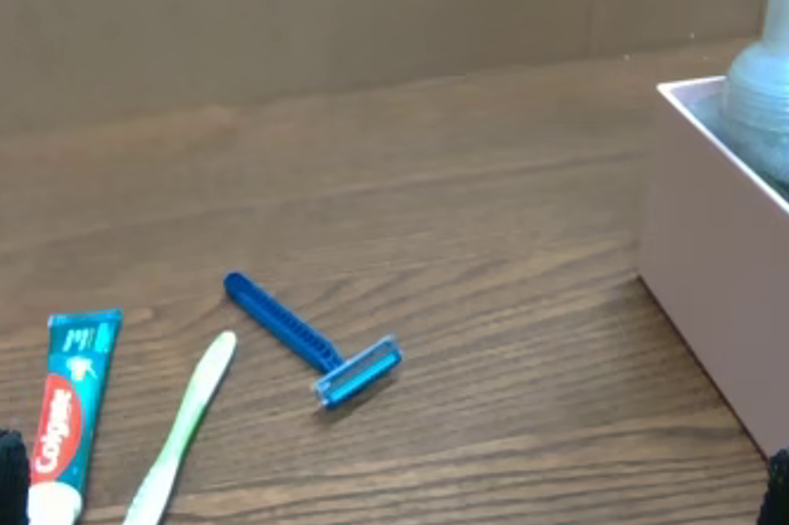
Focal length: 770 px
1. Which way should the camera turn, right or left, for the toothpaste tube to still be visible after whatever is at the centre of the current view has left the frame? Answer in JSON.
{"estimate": "left"}
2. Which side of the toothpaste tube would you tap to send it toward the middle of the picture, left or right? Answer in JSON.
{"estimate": "left"}
